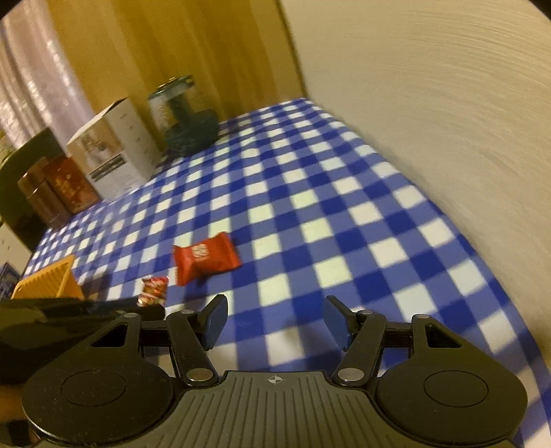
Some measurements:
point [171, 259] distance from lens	11.8 inches.
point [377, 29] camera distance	7.4 inches.
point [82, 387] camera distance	1.6 inches.
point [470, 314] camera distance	6.0 inches.
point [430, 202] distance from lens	9.3 inches.
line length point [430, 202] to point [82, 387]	11.7 inches.
